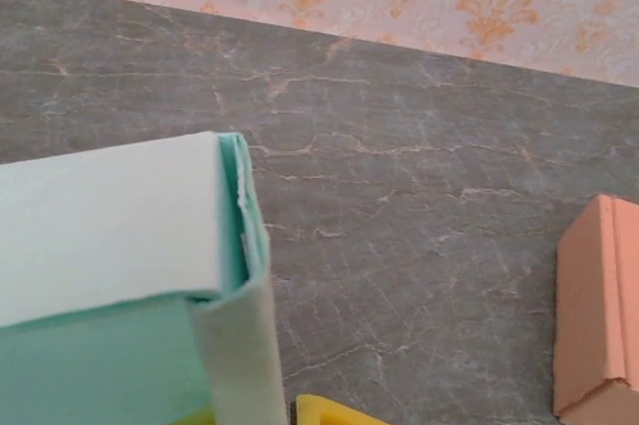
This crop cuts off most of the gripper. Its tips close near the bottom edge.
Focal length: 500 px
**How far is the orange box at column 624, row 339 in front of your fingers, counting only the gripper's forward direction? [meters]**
0.083

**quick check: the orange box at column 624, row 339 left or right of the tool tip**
right

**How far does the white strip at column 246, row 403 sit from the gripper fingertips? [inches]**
1.8

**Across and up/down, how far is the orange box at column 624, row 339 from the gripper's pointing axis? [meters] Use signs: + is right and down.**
[0.129, 0.047]

